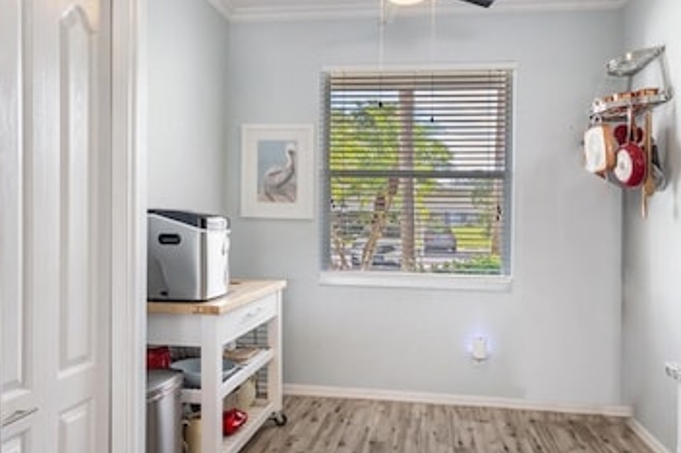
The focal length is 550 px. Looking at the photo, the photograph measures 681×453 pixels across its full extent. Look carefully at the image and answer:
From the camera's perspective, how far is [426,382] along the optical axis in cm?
393

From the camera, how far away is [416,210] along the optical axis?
4029mm

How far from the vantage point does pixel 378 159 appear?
13.3 feet

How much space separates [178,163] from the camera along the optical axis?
3418 mm

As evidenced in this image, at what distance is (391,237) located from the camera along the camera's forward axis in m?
4.05

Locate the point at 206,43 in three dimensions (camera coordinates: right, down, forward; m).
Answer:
(-0.90, -1.22, 3.81)

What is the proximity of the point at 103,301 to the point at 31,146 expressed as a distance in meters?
0.57

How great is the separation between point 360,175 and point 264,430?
6.17 ft

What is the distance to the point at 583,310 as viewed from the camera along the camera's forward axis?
3717mm

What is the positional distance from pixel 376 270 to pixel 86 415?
8.20 ft

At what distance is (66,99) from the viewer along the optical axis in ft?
5.78

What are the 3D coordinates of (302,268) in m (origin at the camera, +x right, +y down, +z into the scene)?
(-0.27, 0.31, 4.08)

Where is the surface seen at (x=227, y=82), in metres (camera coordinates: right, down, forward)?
(-0.83, -1.06, 4.18)

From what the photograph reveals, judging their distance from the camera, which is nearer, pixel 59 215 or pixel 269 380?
pixel 59 215

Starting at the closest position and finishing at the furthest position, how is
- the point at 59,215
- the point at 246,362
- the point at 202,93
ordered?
the point at 59,215 → the point at 246,362 → the point at 202,93

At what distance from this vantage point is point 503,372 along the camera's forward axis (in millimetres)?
3817

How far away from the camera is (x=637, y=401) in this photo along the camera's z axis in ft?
11.3

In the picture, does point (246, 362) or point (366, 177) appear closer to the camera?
point (246, 362)

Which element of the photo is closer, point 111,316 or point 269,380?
point 111,316

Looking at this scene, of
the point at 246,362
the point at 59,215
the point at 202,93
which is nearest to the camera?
the point at 59,215

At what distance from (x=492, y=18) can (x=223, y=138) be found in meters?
2.08

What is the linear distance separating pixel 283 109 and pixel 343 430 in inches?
90.1

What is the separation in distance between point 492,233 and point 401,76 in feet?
4.28
